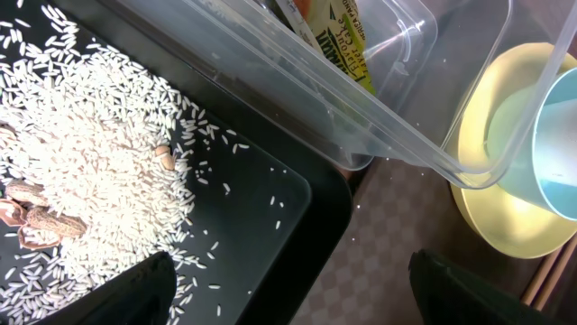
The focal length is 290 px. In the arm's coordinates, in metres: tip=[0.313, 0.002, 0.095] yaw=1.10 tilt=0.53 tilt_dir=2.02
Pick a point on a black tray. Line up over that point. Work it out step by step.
Black tray: pixel (270, 203)
Where the gripper would land: (235, 207)
Gap right in the image: about 0.024 m
Gap up in the image: about 0.002 m
Image right, in the arm's axes = (cos(yaw), sin(yaw)) = (cos(1.10), sin(1.10)) = (0.454, 0.891)
Image up, in the arm's axes = (-sin(yaw), cos(yaw)) = (-0.891, 0.454)
Move = gap right * image right + gap up * image up = 0.024 * (0.454, 0.891) + 0.002 * (-0.891, 0.454) = (0.009, 0.022) m
Goal = tip + move = (0.313, 0.002) + (0.009, 0.022) = (0.322, 0.024) m
Length of the move = sqrt(0.009^2 + 0.022^2) = 0.024 m
Lined up already (within 0.02 m)? 0.024 >= 0.02, so no
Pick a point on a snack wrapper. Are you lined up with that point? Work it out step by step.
Snack wrapper: pixel (341, 41)
Where the gripper would land: (235, 207)
Gap right in the image: about 0.062 m
Gap up in the image: about 0.108 m
Image right, in the arm's axes = (cos(yaw), sin(yaw)) = (cos(1.10), sin(1.10)) = (0.454, 0.891)
Image up, in the arm's axes = (-sin(yaw), cos(yaw)) = (-0.891, 0.454)
Move = gap right * image right + gap up * image up = 0.062 * (0.454, 0.891) + 0.108 * (-0.891, 0.454) = (-0.068, 0.104) m
Goal = tip + move = (0.313, 0.002) + (-0.068, 0.104) = (0.245, 0.106) m
Length of the move = sqrt((-0.068)^2 + 0.104^2) = 0.124 m
Lined up (within 0.02 m)? 0.124 >= 0.02, so no
